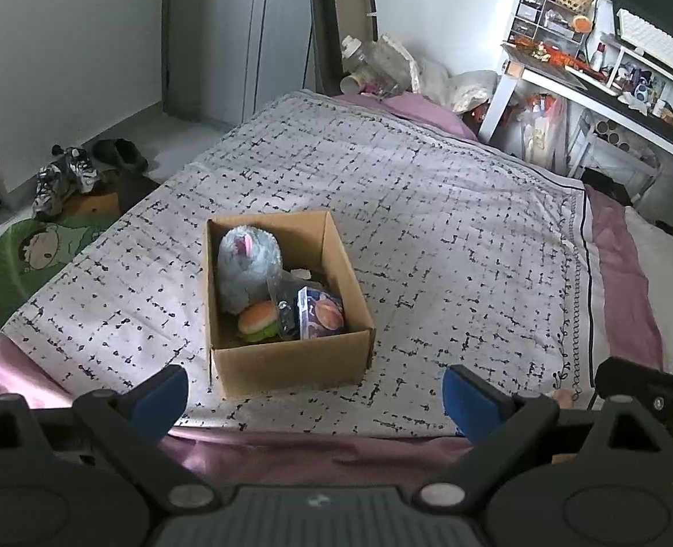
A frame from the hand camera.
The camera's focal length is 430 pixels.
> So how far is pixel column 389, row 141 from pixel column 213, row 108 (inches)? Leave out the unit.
46.1
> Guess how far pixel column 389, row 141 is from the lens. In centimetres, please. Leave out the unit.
89.3
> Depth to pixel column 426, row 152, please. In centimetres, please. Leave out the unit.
88.6
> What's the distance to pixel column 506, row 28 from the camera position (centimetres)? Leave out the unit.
103.9
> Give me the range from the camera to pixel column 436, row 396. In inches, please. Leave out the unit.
17.9
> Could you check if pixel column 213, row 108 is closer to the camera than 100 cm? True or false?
False.
